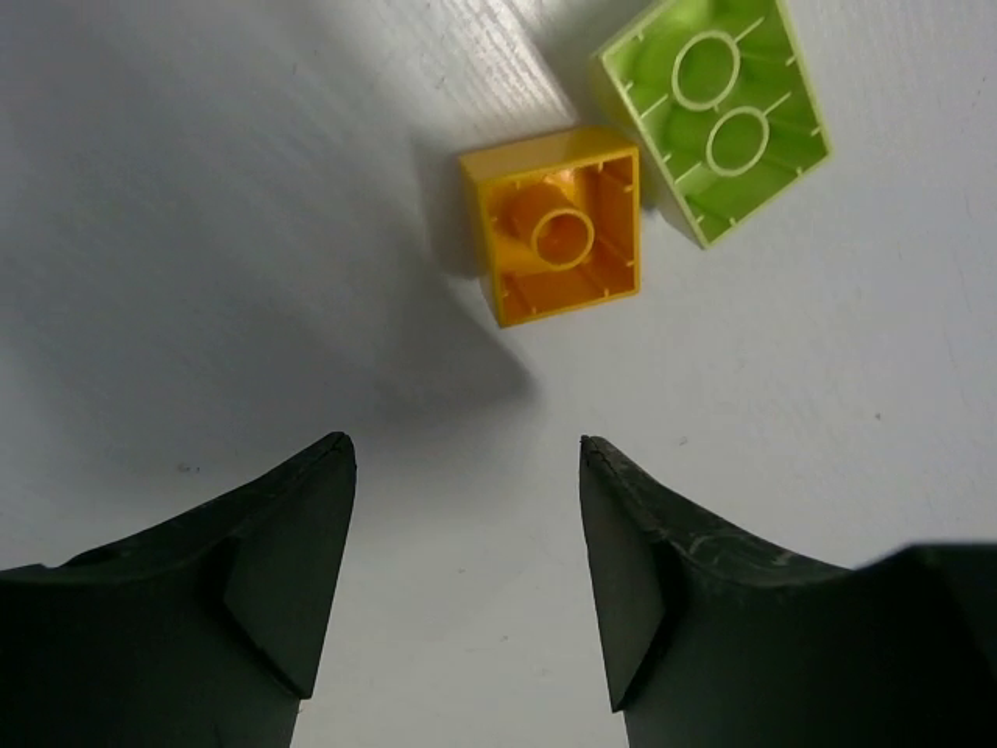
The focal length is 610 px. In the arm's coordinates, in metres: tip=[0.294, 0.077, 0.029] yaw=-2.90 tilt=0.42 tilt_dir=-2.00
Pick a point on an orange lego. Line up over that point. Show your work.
Orange lego: at (555, 198)
Going straight down, the gripper lands at: (448, 403)
Offset right in the picture ~ 0.021 m
Offset up in the picture ~ 0.059 m
Picture right, in the arm's axes = (cos(yaw), sin(yaw)) = (cos(-2.90), sin(-2.90)) = (-0.971, -0.239)
Picture up, in the arm's axes = (-sin(yaw), cos(yaw)) = (0.239, -0.971)
Move = offset right * picture right + offset up * picture up = 0.021 * (-0.971, -0.239) + 0.059 * (0.239, -0.971) = (-0.006, -0.062) m
Goal = tip + move = (0.294, 0.077) + (-0.006, -0.062) = (0.288, 0.015) m
Distance to move = sqrt((-0.006)**2 + (-0.062)**2) = 0.062 m
Lined up before moving (within 0.02 m)? 0.062 >= 0.02, so no
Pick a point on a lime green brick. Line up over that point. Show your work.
Lime green brick: at (704, 77)
Going straight down, the gripper lands at: (448, 403)
Offset right in the picture ~ 0.048 m
Offset up in the picture ~ 0.081 m
Picture right, in the arm's axes = (cos(yaw), sin(yaw)) = (cos(-2.90), sin(-2.90)) = (-0.971, -0.239)
Picture up, in the arm's axes = (-sin(yaw), cos(yaw)) = (0.239, -0.971)
Move = offset right * picture right + offset up * picture up = 0.048 * (-0.971, -0.239) + 0.081 * (0.239, -0.971) = (-0.027, -0.090) m
Goal = tip + move = (0.294, 0.077) + (-0.027, -0.090) = (0.267, -0.013) m
Distance to move = sqrt((-0.027)**2 + (-0.090)**2) = 0.094 m
Lined up before moving (within 0.02 m)? 0.094 >= 0.02, so no
